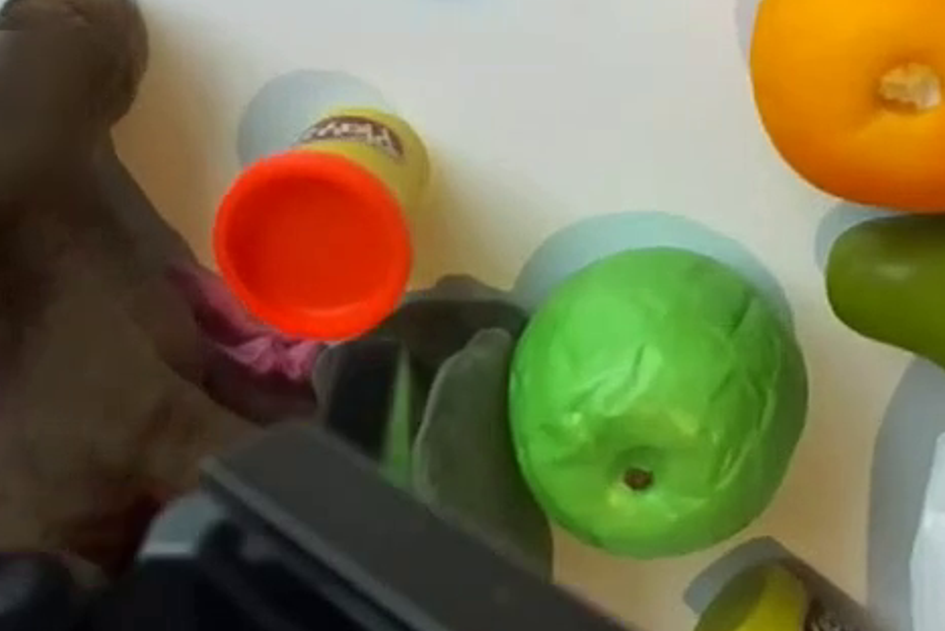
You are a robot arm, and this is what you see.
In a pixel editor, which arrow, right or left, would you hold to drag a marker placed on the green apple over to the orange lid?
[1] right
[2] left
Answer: 2
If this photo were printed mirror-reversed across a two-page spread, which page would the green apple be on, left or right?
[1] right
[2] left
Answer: 2
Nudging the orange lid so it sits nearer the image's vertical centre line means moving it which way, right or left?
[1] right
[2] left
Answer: 1
